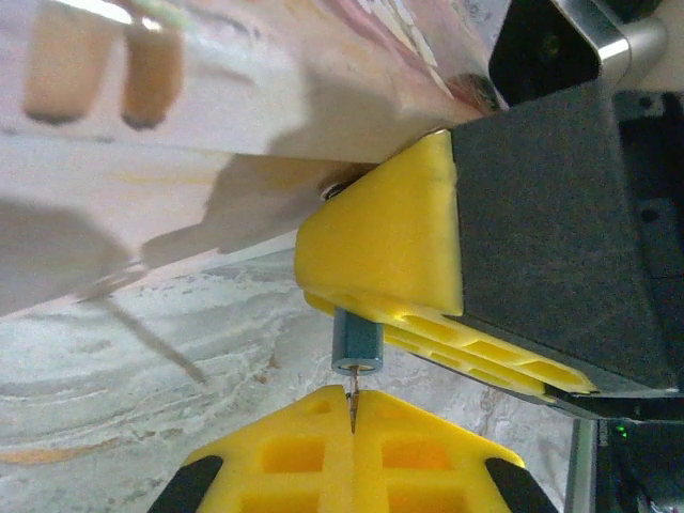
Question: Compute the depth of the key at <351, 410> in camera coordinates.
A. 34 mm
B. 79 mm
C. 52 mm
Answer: B.

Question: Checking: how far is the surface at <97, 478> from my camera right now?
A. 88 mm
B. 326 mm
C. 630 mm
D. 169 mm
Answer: A.

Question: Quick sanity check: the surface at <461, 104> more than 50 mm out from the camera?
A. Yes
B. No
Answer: A.

